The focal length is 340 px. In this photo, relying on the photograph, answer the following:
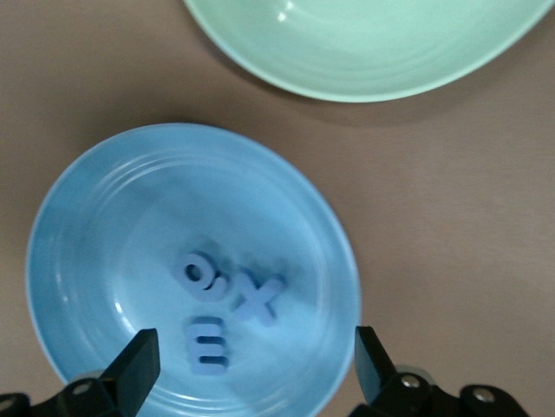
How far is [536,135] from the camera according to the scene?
18.1 centimetres

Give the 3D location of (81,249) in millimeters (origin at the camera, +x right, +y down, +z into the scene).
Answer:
(-130, 26, 219)

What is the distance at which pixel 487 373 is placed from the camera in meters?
0.204

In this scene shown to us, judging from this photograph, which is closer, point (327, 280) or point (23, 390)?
point (327, 280)

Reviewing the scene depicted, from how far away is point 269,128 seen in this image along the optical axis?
20.0 cm

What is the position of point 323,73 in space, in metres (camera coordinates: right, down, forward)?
(0.023, -0.072, 0.177)

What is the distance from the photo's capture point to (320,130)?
0.645ft

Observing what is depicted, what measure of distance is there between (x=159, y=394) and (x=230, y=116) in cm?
19.3

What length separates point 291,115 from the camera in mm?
197

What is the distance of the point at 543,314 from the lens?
19.5 cm

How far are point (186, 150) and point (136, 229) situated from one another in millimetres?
65

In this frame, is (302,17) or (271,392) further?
(271,392)

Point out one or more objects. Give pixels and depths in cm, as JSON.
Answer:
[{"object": "blue plate", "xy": [95, 218], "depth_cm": 21.4}]

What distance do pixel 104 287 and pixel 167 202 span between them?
0.250ft

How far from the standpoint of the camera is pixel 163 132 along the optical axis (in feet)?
0.602

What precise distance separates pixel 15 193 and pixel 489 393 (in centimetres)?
28.5

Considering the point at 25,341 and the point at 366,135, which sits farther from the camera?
the point at 25,341

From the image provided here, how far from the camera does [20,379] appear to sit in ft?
0.828
